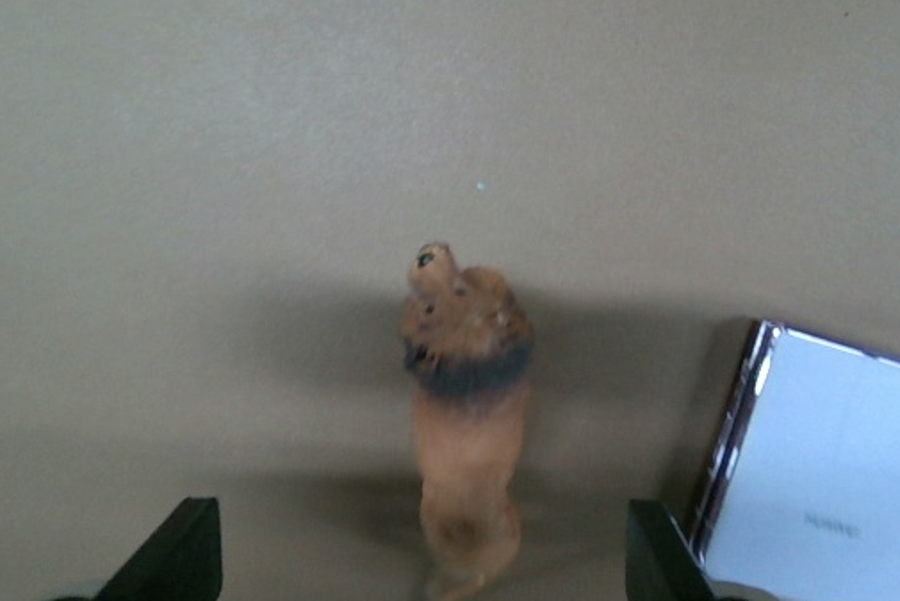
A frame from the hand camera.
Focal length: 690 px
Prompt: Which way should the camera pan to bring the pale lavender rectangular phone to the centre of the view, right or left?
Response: right

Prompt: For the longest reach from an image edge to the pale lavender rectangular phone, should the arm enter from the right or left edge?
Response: left

